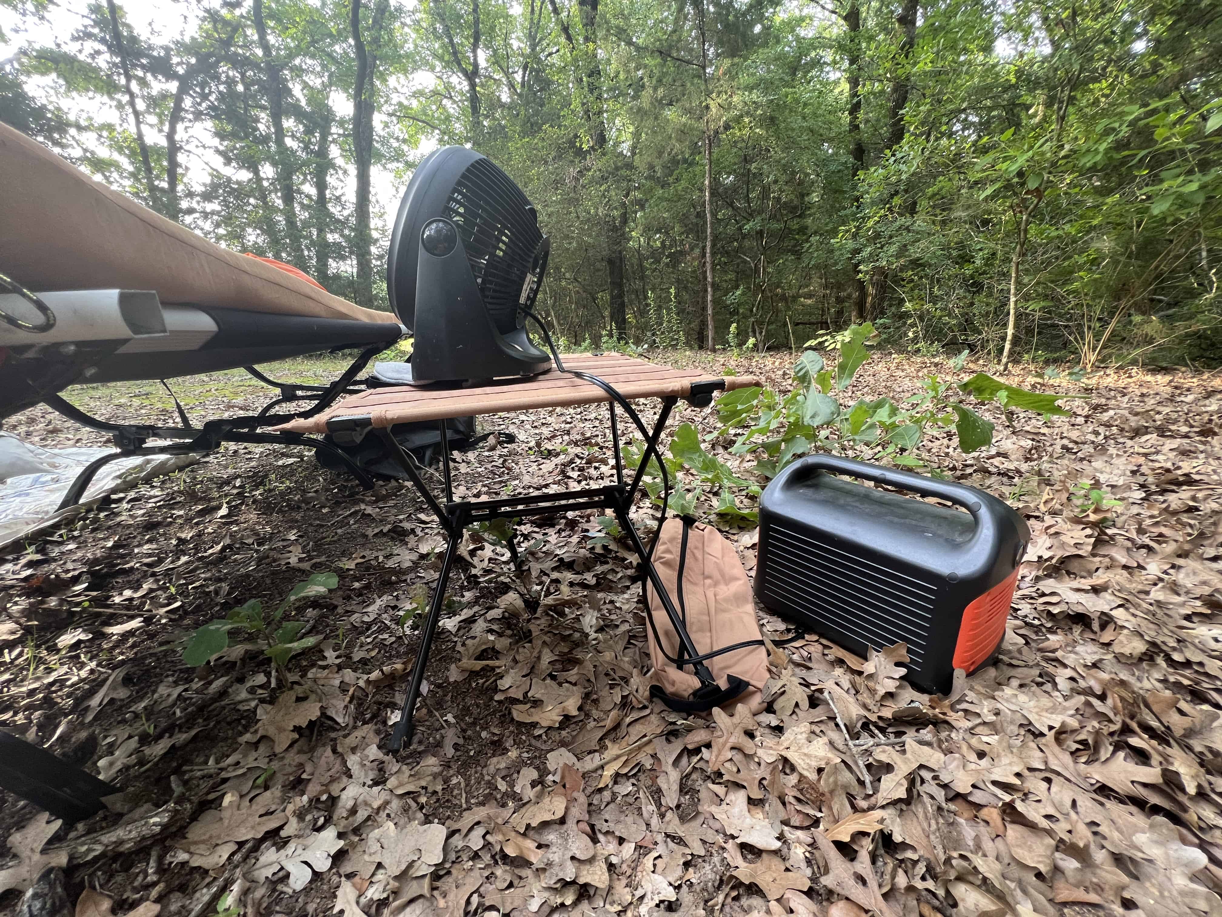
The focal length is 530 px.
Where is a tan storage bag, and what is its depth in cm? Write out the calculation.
Location: (704, 619)
Edge pixels: (687, 516), (719, 704)
Apparent size = √((719 - 687)² + (704 - 516)²) = 191 px
Actual size ≈ 24.8 cm
Depth = focal length · actual size / apparent size = 530 · 24.8 / 191 = 68.8 cm
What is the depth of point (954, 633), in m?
0.561
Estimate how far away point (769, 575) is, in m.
0.731
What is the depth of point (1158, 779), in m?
0.479
